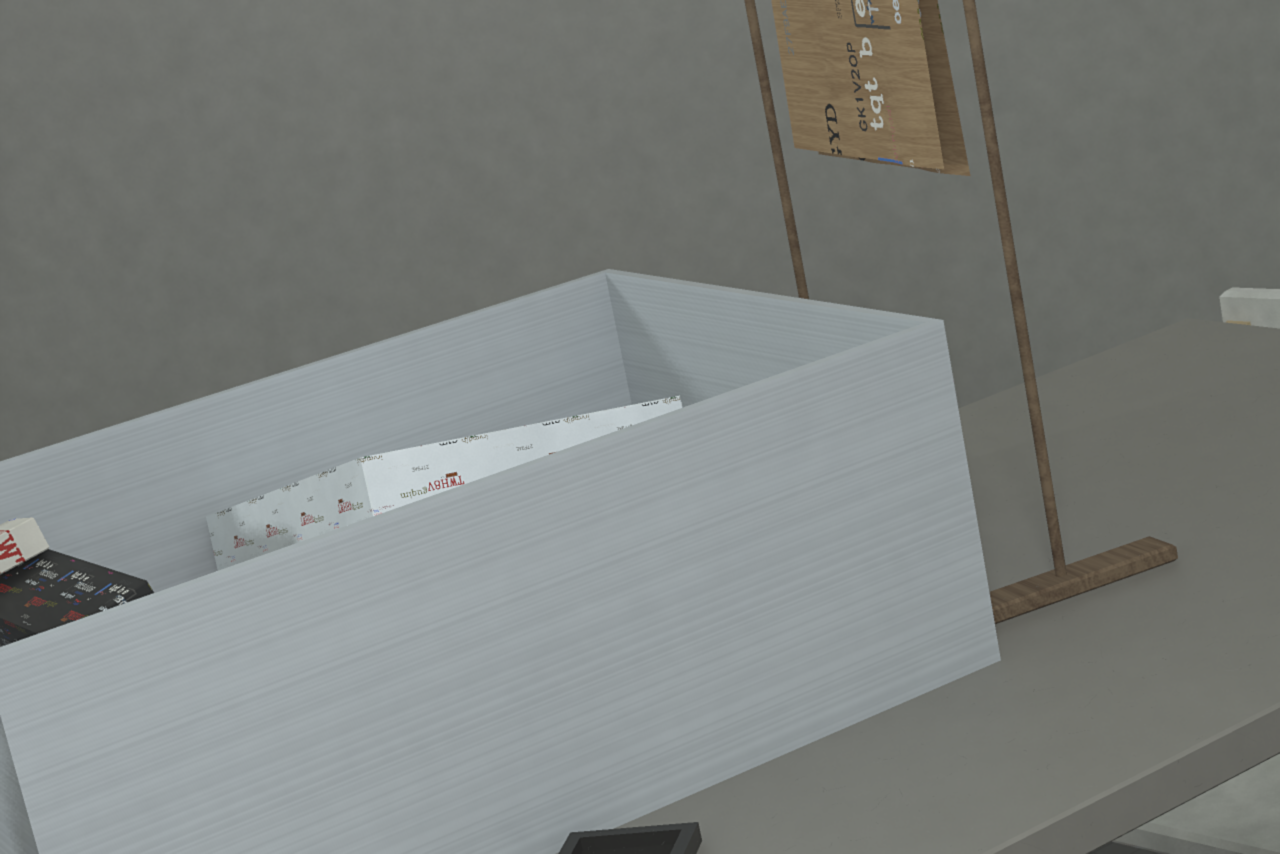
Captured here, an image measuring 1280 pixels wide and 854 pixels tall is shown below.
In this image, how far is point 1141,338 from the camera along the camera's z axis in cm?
225.6

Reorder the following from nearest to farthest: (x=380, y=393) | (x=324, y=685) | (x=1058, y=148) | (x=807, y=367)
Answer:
1. (x=324, y=685)
2. (x=807, y=367)
3. (x=380, y=393)
4. (x=1058, y=148)

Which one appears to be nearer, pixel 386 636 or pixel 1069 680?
pixel 386 636

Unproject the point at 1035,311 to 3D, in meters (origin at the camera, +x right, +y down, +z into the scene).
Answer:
(0.740, -0.216, 4.842)

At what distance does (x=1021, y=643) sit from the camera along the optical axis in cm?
162.2

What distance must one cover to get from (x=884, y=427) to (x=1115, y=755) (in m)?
0.239

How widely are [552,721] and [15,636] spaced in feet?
1.045

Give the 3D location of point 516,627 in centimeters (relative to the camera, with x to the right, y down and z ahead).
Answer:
(-6.8, 11.0, 142.2)

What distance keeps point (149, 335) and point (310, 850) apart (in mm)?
3670

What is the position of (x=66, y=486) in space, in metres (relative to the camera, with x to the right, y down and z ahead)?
(-0.374, 0.039, 1.689)

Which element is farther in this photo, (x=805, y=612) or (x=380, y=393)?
(x=380, y=393)

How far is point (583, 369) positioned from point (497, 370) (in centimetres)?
7.0

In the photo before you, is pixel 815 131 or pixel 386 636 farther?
pixel 815 131

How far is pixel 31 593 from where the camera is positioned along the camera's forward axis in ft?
4.963

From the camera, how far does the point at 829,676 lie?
1.536 meters

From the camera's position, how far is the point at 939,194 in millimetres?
4791

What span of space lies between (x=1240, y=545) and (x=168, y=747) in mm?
753

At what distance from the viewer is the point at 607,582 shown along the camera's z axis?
4.753 ft

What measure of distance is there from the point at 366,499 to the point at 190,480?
303 mm

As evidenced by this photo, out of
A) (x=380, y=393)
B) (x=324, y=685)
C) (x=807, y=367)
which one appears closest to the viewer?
(x=324, y=685)

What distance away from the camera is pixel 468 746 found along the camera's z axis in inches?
55.77

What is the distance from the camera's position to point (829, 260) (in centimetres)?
483.5

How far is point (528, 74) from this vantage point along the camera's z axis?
476.9 centimetres
